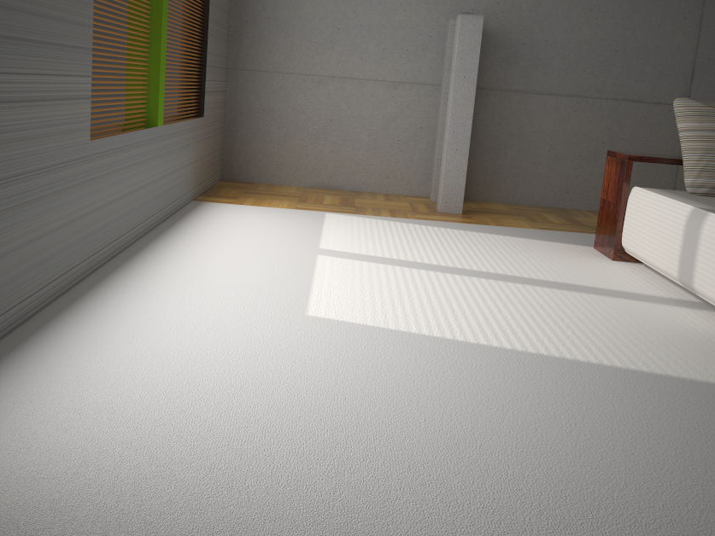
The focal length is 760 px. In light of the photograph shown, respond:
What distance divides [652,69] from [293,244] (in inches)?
172

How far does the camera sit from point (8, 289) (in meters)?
2.75

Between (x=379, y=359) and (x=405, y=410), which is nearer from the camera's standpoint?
(x=405, y=410)

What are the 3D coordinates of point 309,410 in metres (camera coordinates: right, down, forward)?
(-0.15, 0.45, 2.41)

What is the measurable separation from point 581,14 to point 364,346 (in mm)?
5275

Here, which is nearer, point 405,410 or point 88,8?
point 405,410

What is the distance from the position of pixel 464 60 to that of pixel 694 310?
9.98 feet

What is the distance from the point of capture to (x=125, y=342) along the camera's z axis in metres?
2.83

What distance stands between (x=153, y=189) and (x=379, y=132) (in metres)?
3.08

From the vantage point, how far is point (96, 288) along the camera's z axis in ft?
11.4

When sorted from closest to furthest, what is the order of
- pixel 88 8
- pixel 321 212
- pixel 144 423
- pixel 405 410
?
pixel 144 423
pixel 405 410
pixel 88 8
pixel 321 212

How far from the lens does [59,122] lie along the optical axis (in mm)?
3067

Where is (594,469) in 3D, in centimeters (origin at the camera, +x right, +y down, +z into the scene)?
(67, 57, 221)

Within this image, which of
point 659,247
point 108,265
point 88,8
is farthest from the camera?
point 659,247

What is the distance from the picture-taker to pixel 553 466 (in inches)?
86.8

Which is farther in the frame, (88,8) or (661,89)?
(661,89)

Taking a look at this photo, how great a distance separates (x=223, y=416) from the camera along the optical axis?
2.31 metres

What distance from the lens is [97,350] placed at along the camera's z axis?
273cm

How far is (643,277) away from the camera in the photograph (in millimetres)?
4722

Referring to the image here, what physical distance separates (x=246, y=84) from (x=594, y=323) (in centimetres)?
462

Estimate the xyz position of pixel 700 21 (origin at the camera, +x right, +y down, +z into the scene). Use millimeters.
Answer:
(3235, -2323, 7082)

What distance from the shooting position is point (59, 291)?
10.8 ft

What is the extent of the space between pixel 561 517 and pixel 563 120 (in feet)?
19.4
